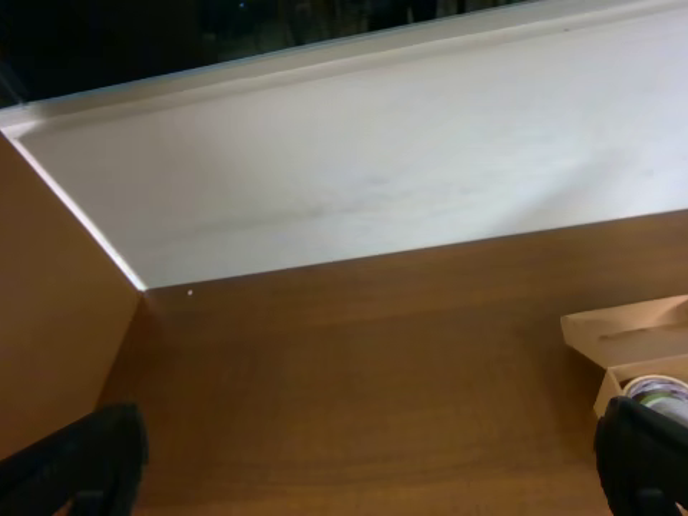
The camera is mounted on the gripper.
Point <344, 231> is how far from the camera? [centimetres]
Roughly 85.3 centimetres.
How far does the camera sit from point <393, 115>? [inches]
Roughly 27.0 inches.
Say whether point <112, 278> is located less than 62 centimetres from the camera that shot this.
No.
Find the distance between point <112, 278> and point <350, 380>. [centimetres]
Roughly 49.7 centimetres.
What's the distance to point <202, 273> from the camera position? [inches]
Roughly 36.9 inches.
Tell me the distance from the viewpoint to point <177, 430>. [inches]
Roughly 28.5 inches.
